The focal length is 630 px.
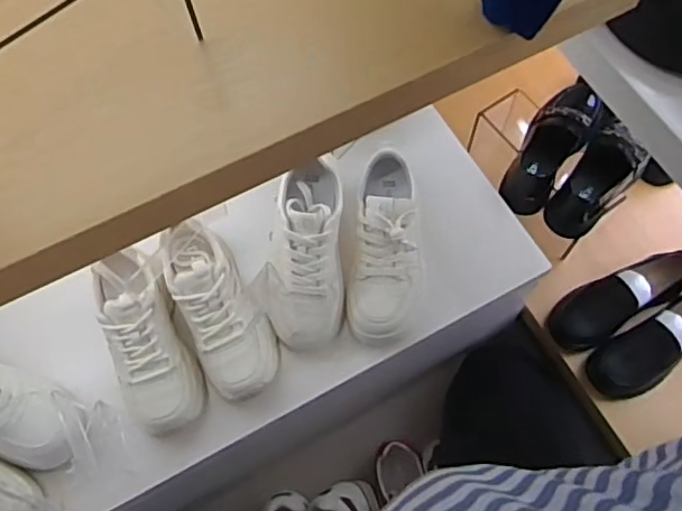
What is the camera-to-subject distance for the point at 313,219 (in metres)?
0.71

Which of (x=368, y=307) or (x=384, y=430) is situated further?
(x=384, y=430)

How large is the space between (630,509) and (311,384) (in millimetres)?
542

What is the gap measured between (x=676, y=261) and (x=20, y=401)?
0.88 metres

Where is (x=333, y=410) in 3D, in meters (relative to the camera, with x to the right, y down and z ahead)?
(-0.012, 0.266, 1.079)

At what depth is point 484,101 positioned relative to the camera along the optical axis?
1013 millimetres

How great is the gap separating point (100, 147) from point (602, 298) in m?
0.74

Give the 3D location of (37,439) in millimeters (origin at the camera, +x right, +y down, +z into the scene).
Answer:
(-334, 203, 701)

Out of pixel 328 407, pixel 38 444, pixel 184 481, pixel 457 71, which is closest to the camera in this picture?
pixel 457 71

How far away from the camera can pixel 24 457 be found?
2.315ft

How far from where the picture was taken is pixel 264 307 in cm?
76.0

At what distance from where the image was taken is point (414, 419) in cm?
107.0

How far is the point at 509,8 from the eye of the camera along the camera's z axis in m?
0.38

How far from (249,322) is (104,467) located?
0.24m

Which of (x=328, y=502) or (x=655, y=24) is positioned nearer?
(x=655, y=24)

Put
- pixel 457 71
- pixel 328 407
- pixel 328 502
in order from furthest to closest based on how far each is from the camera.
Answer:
pixel 328 407, pixel 328 502, pixel 457 71

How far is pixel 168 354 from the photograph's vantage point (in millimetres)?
720

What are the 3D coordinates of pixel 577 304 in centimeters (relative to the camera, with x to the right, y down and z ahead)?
(35.0, 7.2, 92.5)

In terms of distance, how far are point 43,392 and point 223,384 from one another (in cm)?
20.2

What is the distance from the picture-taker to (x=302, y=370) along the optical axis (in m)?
0.79

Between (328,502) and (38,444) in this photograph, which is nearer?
(38,444)

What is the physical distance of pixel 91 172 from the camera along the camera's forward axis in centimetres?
41.1

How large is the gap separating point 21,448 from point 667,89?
742 mm
